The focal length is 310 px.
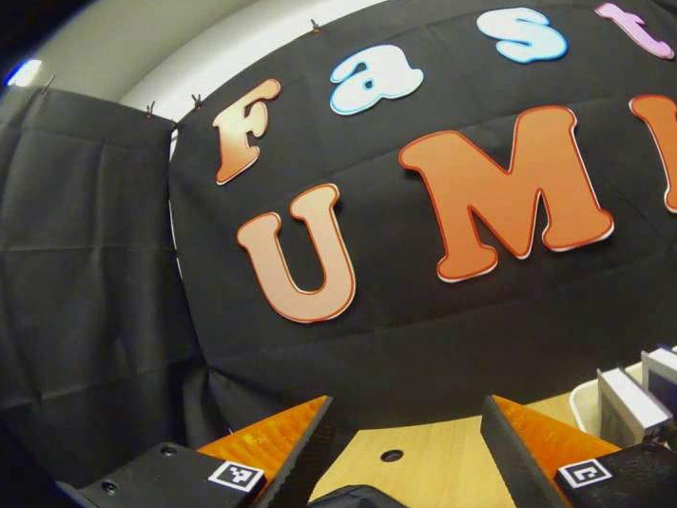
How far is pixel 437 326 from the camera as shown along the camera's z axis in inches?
23.37

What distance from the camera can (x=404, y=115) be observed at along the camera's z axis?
569mm

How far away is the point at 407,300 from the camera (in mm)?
611

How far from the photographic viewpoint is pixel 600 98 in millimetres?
376

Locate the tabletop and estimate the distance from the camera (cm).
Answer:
[443,457], 49.0 cm

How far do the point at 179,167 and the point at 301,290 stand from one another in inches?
26.40

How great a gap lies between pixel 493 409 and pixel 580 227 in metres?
0.528

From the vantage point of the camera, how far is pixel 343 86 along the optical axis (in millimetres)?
628

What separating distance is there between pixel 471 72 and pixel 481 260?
45.8 cm

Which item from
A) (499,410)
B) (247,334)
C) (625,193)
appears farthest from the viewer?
(247,334)

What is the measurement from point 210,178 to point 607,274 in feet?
3.480

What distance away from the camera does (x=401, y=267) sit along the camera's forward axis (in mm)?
608

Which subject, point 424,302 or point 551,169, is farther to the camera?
point 424,302

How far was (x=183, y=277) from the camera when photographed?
3.051ft

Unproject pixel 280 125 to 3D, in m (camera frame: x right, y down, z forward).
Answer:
(-0.165, -0.378, 0.725)

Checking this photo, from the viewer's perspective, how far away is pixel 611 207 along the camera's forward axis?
0.412 meters

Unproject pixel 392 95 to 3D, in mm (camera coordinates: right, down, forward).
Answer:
(98, -395, 577)

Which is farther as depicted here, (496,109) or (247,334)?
(247,334)
